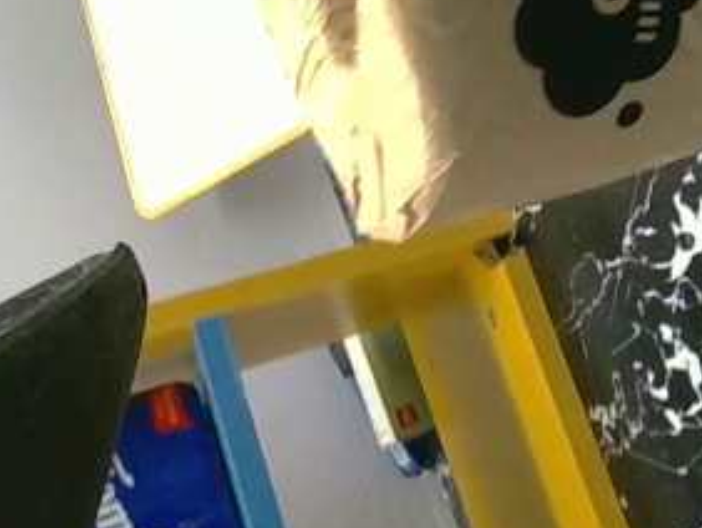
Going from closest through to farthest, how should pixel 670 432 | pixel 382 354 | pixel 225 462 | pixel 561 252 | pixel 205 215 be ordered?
pixel 670 432 < pixel 561 252 < pixel 225 462 < pixel 382 354 < pixel 205 215

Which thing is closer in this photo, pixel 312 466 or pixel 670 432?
pixel 670 432

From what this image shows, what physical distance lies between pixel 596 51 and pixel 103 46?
642 millimetres

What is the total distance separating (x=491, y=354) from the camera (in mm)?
467

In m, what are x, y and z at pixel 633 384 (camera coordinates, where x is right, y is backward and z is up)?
(0.105, -0.361, -0.045)

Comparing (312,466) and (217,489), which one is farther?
(312,466)

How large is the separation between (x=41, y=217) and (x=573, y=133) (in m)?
0.649

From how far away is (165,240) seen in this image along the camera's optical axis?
2.526 feet

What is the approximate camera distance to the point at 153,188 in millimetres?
725

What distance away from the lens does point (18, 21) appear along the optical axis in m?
0.813

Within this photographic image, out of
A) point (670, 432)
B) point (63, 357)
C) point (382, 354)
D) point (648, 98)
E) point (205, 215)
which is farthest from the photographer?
point (205, 215)

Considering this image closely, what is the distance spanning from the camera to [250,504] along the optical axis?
38.4cm

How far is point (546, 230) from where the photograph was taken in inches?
15.63

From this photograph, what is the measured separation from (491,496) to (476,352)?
0.091m

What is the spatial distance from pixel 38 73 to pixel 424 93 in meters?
0.702

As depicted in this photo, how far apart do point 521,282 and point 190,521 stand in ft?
0.554

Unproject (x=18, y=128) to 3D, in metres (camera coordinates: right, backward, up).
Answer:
(-0.260, -0.783, 0.108)

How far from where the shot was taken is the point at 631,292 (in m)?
0.343

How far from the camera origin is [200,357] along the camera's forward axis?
1.305 ft

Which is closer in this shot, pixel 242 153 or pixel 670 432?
pixel 670 432

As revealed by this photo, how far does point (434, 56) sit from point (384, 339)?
0.481m

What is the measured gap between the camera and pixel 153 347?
40.5 centimetres

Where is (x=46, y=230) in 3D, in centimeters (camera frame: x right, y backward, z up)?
(-22.9, -75.9, 2.7)
